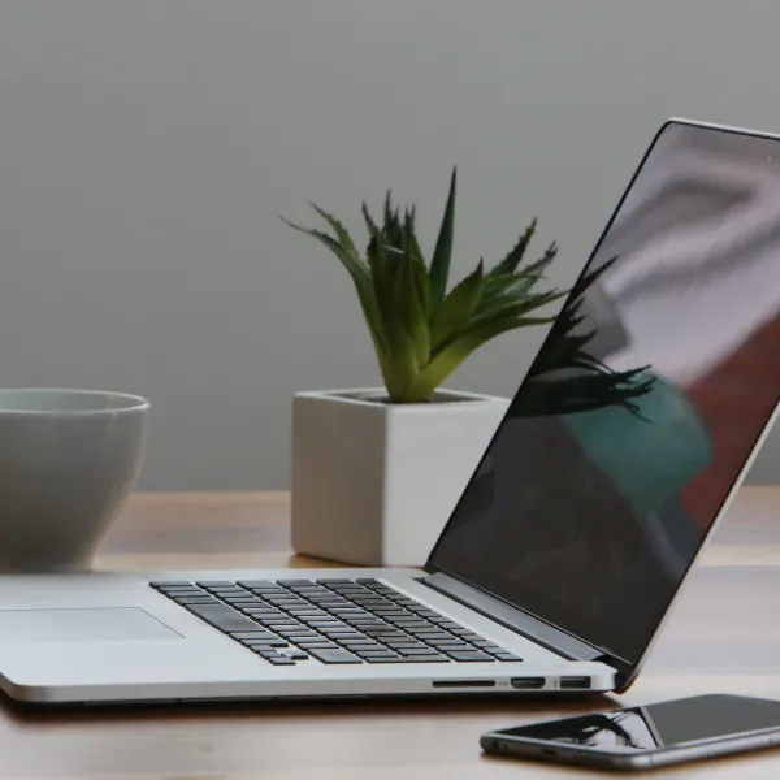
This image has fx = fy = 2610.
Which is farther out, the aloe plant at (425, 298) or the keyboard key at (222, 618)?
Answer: That would be the aloe plant.
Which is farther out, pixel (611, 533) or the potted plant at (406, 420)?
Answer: That would be the potted plant at (406, 420).
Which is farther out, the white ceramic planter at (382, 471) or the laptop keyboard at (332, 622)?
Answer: That would be the white ceramic planter.
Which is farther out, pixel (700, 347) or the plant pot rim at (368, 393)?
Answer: That would be the plant pot rim at (368, 393).
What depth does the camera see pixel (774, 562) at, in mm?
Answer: The camera is 1273 millimetres from pixel (774, 562).
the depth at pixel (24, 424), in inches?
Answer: 45.8 inches, roughly.
